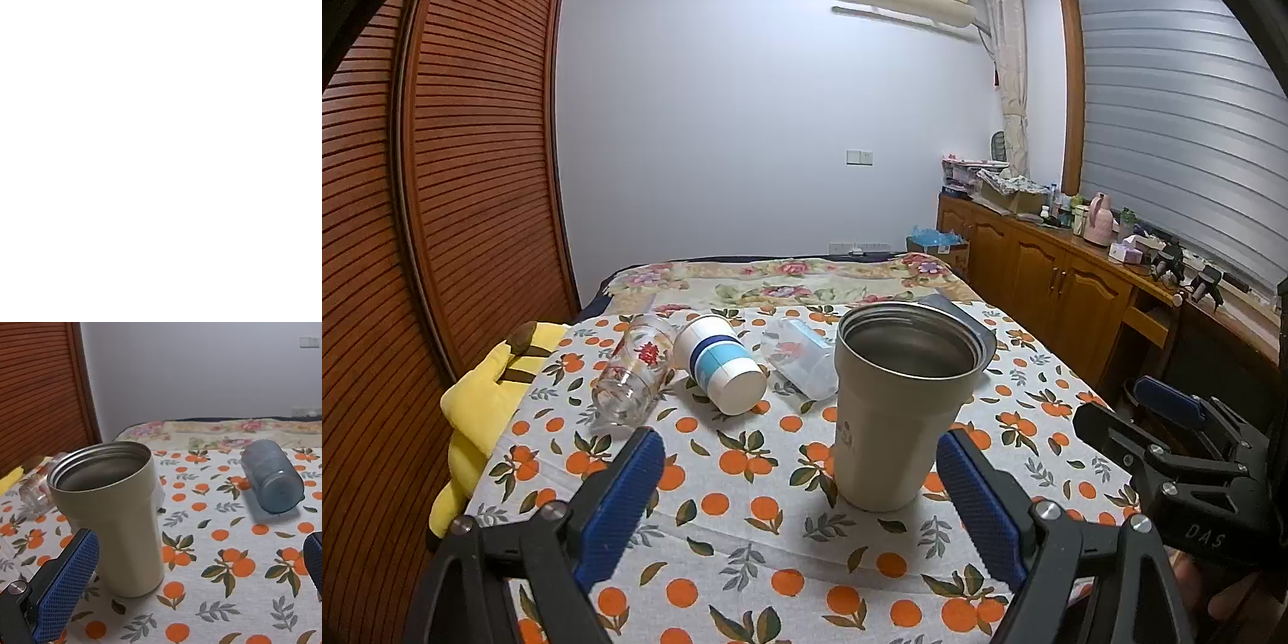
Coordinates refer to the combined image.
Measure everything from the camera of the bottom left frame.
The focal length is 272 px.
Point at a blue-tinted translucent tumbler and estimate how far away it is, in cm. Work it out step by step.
Pixel: (272, 475)
Edge pixels: (250, 485), (293, 467)
Size in pixels = sqrt((293 - 250)^2 + (485 - 467)^2) = 47 px
Real size ≈ 6.0 cm
Distance = focal length * real size / size in pixels = 272 * 6.0 / 47 = 34.7 cm
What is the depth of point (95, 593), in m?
0.24
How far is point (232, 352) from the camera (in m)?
2.07
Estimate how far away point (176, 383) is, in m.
2.25
